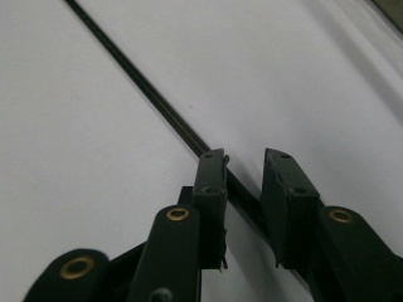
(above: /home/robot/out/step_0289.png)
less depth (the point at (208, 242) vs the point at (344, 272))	The point at (344, 272).
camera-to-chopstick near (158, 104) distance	12.4 cm.
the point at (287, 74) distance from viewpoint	12.4 cm.
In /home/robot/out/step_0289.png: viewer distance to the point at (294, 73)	12.4 cm.
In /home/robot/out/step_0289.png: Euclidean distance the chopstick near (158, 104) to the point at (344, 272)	9.8 cm.
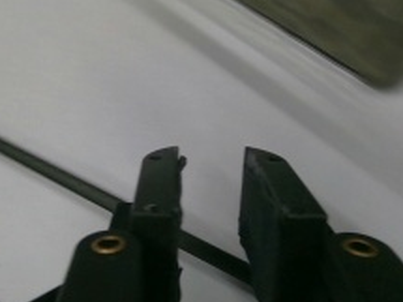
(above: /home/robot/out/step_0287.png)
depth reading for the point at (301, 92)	15.4 cm.
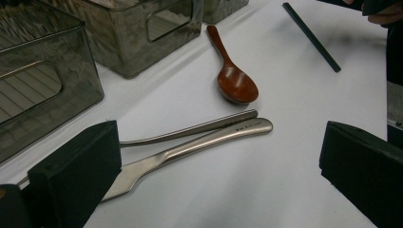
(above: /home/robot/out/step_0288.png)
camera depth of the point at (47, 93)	20.0 cm.
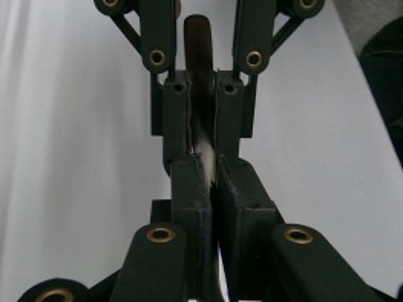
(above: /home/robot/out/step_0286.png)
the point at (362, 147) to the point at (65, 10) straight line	23.4 cm.
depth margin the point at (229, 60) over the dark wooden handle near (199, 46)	12.4 cm.
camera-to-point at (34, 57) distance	23.2 cm.
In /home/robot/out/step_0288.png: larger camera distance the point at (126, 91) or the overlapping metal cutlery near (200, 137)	The point at (126, 91).
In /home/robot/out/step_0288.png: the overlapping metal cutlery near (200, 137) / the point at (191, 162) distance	2.3 cm.
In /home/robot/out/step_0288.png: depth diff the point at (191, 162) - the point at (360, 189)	10.2 cm.
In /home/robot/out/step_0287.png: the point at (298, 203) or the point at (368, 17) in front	The point at (298, 203).
